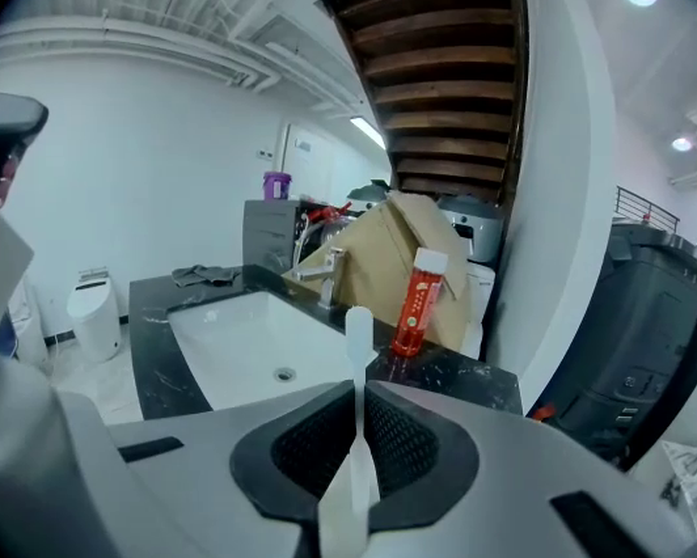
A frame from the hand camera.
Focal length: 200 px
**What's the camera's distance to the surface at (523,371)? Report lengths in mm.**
461 mm

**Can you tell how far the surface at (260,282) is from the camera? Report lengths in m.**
0.654 m

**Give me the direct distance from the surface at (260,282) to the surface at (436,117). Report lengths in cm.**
190.6 cm

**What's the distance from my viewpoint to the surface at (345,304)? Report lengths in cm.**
56.5 cm

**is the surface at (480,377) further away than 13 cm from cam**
yes

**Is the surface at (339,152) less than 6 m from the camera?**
yes

